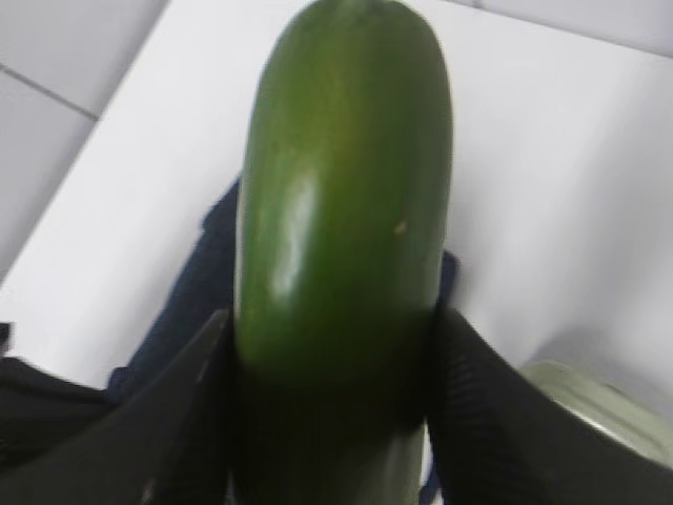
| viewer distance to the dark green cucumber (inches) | 3.4 |
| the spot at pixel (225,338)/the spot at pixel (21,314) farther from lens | spot at pixel (21,314) |
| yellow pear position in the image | No yellow pear visible. |
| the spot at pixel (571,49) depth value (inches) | 16.9 |
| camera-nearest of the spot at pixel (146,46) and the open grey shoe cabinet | Not visible. |
